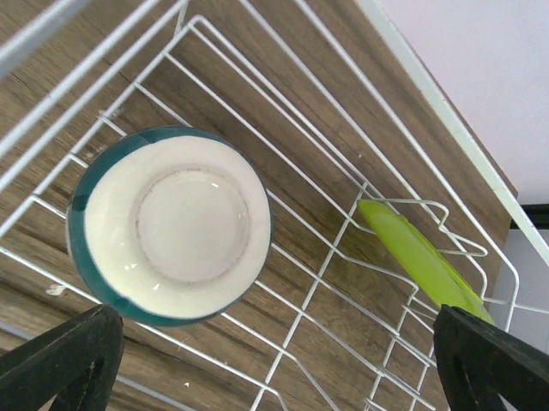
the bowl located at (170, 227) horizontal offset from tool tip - 2 inches left.
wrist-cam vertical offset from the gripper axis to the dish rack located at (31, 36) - 3 inches up.
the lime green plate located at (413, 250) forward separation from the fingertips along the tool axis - 4 inches.
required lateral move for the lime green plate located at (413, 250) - Right.
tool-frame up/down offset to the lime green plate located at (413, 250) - 2 inches down.
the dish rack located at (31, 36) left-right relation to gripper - Left.
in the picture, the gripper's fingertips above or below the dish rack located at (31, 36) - Below.
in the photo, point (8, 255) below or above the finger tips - Above.
